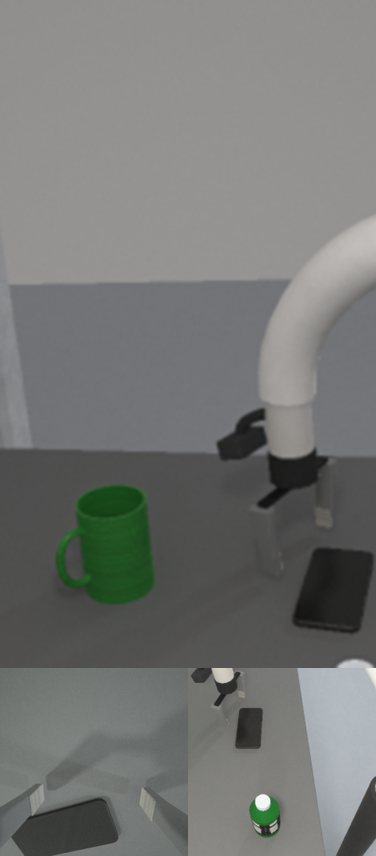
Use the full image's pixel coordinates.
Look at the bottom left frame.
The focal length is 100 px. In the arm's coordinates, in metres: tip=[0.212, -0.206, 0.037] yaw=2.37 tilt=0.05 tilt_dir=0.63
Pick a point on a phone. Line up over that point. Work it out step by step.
Phone: at (67, 830)
Going straight down, the gripper lands at: (91, 788)
Offset right in the image ≈ -0.031 m
Offset up in the image ≈ -0.059 m
Image right, in the arm's axes = (cos(yaw), sin(yaw)) = (cos(2.37), sin(2.37)) = (-0.717, 0.697)
Image up, in the arm's axes = (-sin(yaw), cos(yaw)) = (-0.697, -0.717)
Move = offset right · image right + offset up · image up = -0.031 · (-0.717, 0.697) + (-0.059) · (-0.697, -0.717) = (0.063, 0.021) m
Target = tip + move = (0.212, -0.206) + (0.063, 0.021) = (0.275, -0.185) m
Distance to move = √(0.063² + 0.021²) = 0.066 m
Already lined up (within 0.02 m)? 0.066 ≥ 0.02, so no
